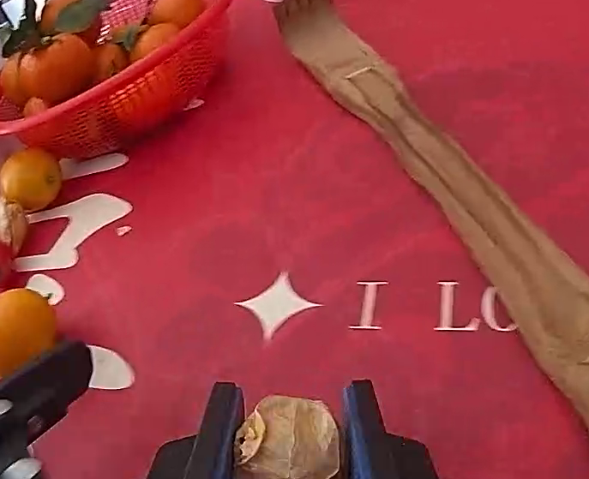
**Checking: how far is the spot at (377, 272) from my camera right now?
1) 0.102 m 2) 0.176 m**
2

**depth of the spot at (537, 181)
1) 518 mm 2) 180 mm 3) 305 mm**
2

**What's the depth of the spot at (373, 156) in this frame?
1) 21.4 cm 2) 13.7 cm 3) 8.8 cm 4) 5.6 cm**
1

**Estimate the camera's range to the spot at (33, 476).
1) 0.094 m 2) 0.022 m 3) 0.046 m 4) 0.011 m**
1

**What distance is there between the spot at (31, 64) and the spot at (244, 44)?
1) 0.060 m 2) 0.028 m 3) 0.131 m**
3

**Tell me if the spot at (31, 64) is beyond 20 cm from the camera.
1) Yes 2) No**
1

